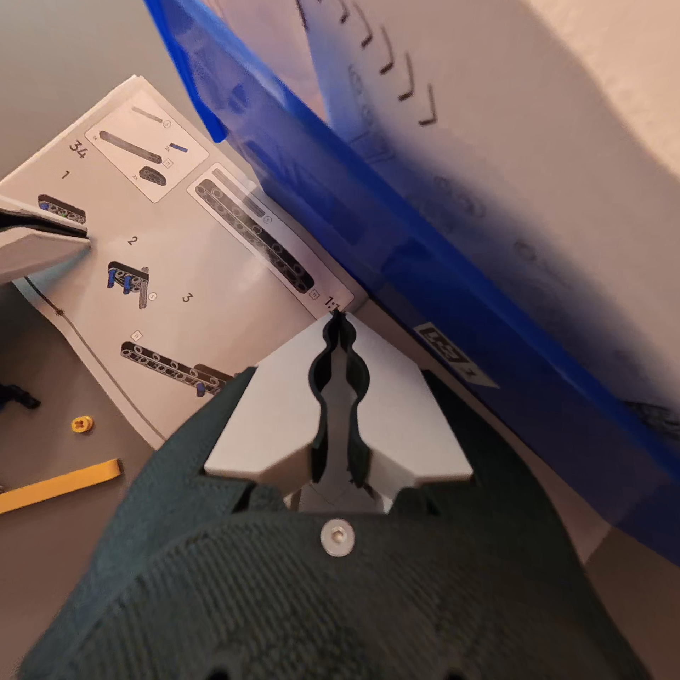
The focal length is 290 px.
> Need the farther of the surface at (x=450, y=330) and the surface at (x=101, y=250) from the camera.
The surface at (x=101, y=250) is farther.
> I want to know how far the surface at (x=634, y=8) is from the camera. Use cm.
It's roughly 2.2 centimetres from the lens.
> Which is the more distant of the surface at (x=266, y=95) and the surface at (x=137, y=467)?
The surface at (x=137, y=467) is the more distant one.
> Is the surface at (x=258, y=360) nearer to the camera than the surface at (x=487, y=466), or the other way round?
I'd say the surface at (x=487, y=466).
